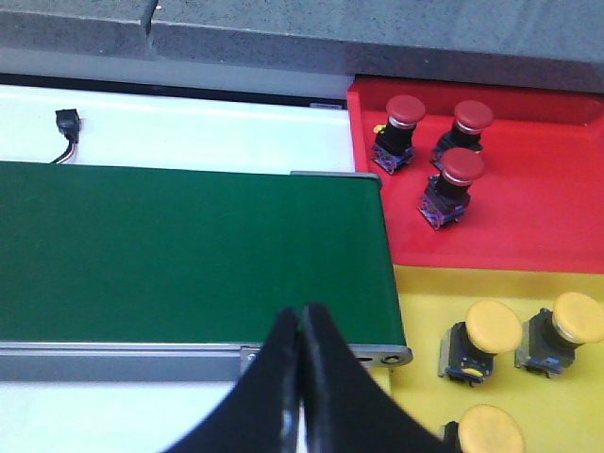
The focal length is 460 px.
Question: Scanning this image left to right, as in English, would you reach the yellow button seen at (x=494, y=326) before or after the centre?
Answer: after

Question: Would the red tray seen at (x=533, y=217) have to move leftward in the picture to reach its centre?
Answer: yes

